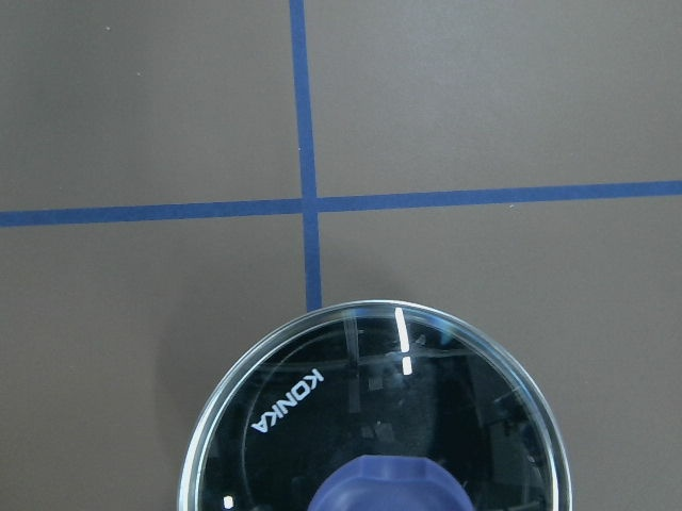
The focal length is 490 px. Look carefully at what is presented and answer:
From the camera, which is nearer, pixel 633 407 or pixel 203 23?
pixel 633 407

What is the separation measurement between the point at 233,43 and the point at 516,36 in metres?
0.197

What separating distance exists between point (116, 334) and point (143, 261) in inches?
1.93

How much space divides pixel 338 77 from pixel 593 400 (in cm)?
27.3

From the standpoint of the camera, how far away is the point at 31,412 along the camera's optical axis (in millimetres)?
305

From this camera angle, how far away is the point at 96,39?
0.337 metres

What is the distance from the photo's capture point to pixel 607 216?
0.334 m

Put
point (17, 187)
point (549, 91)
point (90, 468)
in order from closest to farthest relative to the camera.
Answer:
1. point (90, 468)
2. point (17, 187)
3. point (549, 91)

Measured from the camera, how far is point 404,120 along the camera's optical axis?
337 millimetres

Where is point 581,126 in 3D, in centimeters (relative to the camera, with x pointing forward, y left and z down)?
(34.1, -16.6, -9.1)

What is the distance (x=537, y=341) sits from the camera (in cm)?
32.2

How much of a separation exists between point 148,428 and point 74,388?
0.053 meters

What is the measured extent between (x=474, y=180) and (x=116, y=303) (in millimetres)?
248

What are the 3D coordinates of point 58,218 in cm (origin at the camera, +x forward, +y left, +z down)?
(32.1, 18.4, -2.5)

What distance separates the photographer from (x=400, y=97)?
0.339 m

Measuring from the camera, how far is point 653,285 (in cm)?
33.0

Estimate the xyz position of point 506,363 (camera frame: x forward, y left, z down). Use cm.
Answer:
(23.5, -7.9, 5.0)

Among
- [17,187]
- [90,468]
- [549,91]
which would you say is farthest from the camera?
[549,91]

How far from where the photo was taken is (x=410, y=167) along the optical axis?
33.3cm

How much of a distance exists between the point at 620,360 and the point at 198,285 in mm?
279

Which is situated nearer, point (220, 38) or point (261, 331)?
point (261, 331)

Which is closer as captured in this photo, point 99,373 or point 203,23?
point 99,373

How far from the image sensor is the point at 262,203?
327mm
